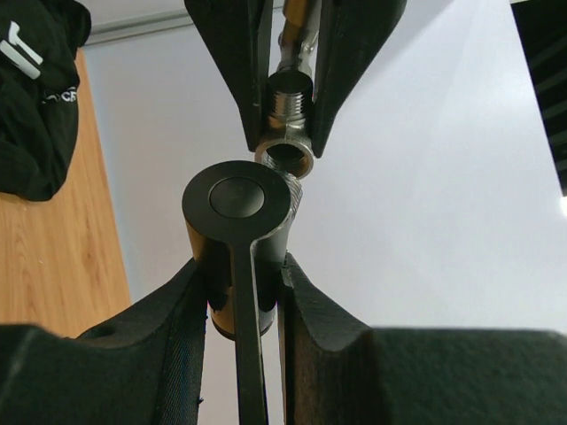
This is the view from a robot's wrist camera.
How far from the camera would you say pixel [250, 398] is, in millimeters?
Seen from the camera, pixel [250, 398] lies at a depth of 79 millimeters.
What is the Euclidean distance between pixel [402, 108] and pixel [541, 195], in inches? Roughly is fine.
From pixel [402, 108] to pixel [541, 195] it is 14 inches.
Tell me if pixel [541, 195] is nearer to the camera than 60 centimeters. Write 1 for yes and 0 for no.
0
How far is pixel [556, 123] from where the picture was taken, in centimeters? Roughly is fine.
The estimated depth of pixel [556, 123] from the camera is 220 centimeters.
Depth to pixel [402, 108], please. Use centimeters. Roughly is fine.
Measured from the camera, pixel [402, 108] is 83 centimeters away.
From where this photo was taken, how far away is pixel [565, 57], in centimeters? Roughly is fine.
Pixel [565, 57] is at a depth of 210 centimeters.
